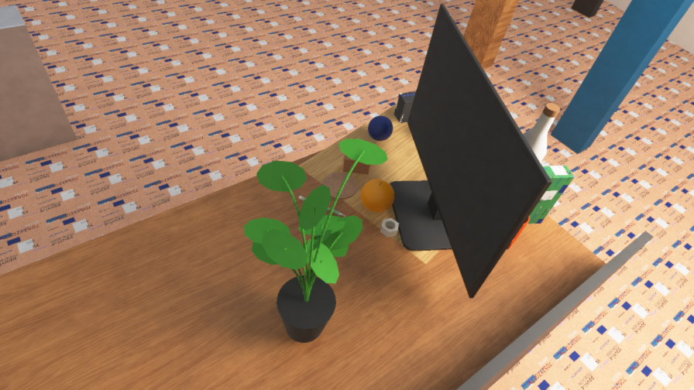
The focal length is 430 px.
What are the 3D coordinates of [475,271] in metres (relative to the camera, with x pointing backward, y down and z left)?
(-0.833, 0.147, -0.246)

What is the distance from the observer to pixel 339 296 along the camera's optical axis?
2.984 feet

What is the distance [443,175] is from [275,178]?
45.0 centimetres

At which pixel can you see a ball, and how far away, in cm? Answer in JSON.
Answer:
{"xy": [380, 128], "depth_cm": 120.6}

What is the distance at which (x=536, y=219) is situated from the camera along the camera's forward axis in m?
1.098

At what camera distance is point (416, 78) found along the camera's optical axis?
8.987ft

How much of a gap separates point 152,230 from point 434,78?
2.390ft

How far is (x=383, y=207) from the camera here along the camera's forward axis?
40.77 inches

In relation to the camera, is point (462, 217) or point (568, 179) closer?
point (462, 217)

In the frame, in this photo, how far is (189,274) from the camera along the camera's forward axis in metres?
0.903

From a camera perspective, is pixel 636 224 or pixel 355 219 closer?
pixel 355 219

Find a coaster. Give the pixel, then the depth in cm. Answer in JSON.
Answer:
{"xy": [335, 183], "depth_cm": 112.0}

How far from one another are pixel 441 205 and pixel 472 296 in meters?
0.224

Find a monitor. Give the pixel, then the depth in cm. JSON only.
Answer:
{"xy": [465, 162], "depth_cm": 86.4}

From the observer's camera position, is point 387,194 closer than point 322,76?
Yes

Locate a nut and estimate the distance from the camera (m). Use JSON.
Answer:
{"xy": [390, 224], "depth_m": 1.045}

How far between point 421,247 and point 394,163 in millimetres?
289

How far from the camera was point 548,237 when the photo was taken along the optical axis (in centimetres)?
108.9

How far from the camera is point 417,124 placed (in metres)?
1.129

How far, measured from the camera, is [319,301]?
2.592 feet

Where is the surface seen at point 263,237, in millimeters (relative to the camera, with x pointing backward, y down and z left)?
(-672, 67, 129)
